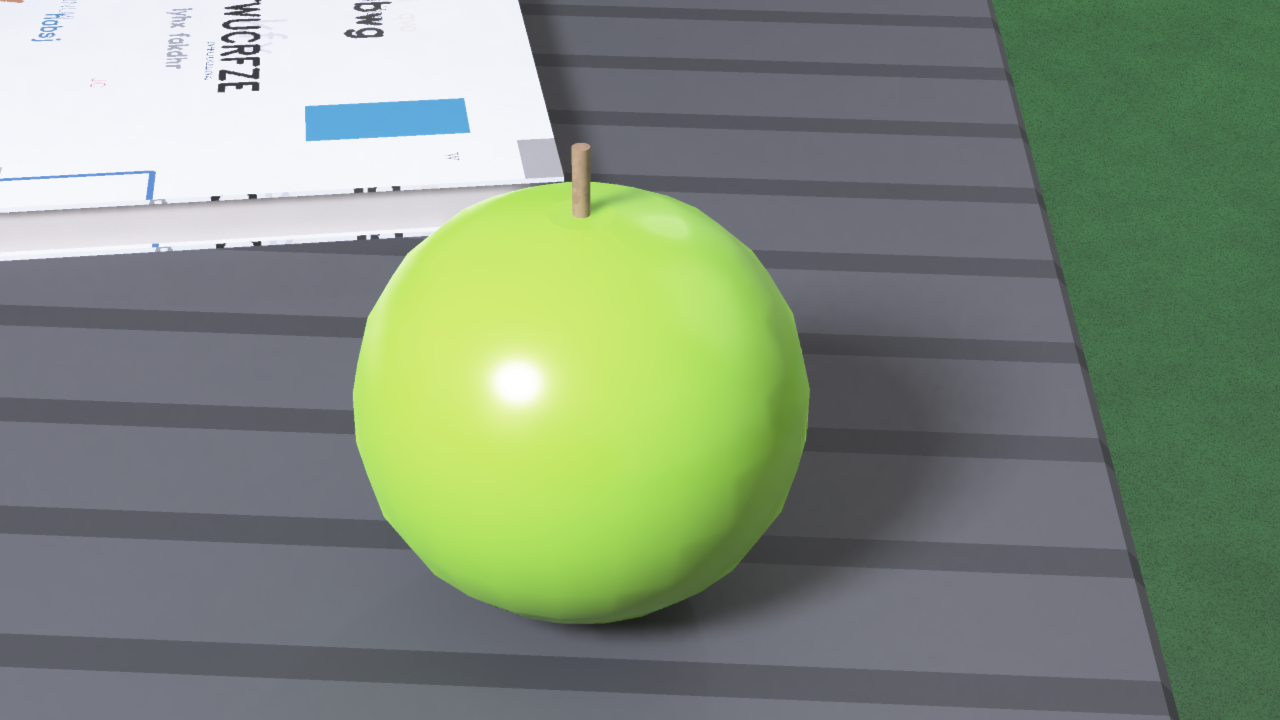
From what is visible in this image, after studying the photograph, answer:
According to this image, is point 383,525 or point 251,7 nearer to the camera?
point 383,525

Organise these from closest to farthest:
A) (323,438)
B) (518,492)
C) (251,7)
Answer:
(518,492) → (323,438) → (251,7)

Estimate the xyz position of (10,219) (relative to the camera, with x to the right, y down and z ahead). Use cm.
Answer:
(-11.9, -2.7, 38.8)

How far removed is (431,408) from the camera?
0.269 metres

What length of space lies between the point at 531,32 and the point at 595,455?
246 mm

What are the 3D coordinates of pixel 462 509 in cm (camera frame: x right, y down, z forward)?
(-2.3, 2.0, 27.0)

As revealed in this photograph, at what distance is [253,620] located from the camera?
0.980 ft

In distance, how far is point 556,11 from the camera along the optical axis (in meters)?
0.502

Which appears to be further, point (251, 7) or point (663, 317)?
point (251, 7)

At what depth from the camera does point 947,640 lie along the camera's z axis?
0.973 feet

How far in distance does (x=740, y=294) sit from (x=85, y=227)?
16.6cm

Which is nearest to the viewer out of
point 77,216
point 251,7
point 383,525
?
point 383,525

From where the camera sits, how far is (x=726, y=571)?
0.288 meters

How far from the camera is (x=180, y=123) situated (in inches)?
16.44

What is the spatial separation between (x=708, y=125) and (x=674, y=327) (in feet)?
0.608

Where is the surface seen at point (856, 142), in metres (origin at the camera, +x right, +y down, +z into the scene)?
(0.047, -0.047, 0.440)

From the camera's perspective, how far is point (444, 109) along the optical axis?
16.73 inches

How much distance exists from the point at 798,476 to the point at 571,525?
0.243ft

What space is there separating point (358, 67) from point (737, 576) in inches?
7.15

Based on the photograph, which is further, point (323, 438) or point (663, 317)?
point (323, 438)

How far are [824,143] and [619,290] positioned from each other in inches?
7.11

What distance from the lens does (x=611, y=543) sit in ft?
0.880

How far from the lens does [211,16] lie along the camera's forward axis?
1.532 ft
